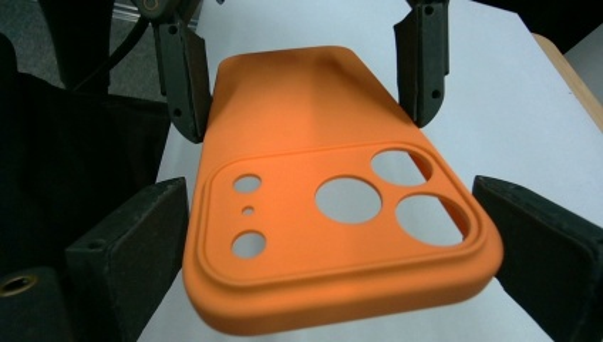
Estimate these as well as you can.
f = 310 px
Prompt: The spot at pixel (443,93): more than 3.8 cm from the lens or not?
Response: Yes

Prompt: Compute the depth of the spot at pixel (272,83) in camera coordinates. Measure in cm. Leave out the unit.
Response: 12.4

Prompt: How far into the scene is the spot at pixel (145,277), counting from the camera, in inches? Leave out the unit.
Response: 3.2

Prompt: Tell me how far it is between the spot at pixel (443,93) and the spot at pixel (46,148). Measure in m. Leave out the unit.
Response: 0.278

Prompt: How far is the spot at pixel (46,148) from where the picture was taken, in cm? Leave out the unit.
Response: 23.6

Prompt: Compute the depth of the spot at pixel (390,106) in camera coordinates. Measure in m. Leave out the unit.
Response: 0.102

